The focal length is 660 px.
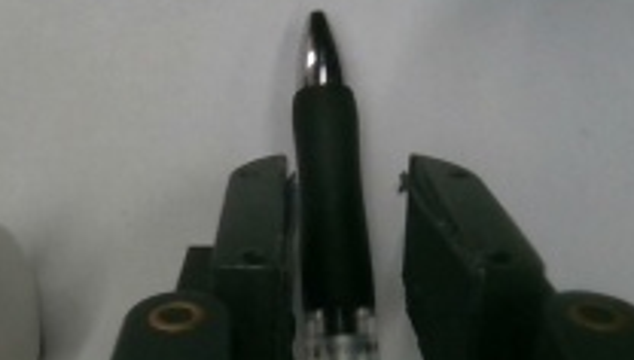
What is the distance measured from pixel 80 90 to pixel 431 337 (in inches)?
3.13

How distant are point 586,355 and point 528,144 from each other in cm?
6.5

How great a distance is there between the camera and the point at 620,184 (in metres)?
0.122

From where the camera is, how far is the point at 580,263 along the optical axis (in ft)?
0.386

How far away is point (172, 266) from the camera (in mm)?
115

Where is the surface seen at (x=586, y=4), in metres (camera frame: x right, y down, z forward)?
(0.053, -0.034, 0.132)

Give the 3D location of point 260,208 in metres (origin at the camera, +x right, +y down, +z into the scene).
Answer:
(-0.007, 0.004, 0.084)

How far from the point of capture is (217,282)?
72 mm

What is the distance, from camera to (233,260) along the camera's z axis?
0.073 metres

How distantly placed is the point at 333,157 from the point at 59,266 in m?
0.054

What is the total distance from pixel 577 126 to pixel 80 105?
0.093 metres

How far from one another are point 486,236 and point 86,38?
0.287 feet

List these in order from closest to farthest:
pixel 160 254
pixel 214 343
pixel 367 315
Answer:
pixel 214 343, pixel 367 315, pixel 160 254

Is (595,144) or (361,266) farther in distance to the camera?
(595,144)

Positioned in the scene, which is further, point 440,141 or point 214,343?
point 440,141

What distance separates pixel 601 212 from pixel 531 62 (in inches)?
1.21

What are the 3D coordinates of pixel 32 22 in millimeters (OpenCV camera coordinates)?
(-56, -31, 127)

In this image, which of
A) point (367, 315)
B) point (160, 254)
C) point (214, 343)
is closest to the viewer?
point (214, 343)

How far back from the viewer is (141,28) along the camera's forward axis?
127 millimetres

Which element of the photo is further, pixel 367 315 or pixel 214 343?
pixel 367 315

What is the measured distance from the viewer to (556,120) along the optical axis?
0.125 metres

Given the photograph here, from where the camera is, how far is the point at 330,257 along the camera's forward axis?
9.5 centimetres

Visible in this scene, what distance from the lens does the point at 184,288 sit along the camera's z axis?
7.9cm
